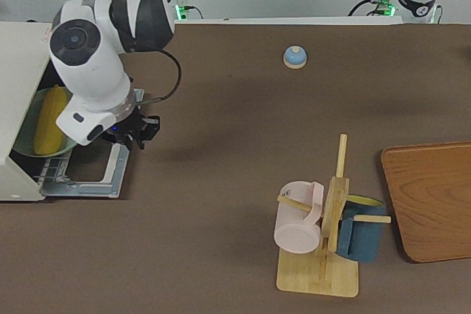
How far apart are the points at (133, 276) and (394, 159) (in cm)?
61.2
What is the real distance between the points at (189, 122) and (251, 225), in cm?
30.9
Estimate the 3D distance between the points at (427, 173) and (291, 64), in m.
0.450
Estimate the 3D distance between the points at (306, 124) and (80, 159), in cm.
53.9
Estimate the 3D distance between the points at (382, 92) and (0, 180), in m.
0.877
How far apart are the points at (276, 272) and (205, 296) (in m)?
0.144
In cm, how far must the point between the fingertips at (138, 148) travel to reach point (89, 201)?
16.6
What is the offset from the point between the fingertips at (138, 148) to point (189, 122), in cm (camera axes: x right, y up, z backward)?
7.4, 4.9, -15.2
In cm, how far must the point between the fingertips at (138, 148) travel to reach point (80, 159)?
18.1
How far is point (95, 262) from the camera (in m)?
0.841
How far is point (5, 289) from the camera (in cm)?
80.7
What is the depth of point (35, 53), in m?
0.893
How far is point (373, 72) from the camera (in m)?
1.145
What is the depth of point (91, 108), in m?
0.662
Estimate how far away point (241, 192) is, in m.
0.932
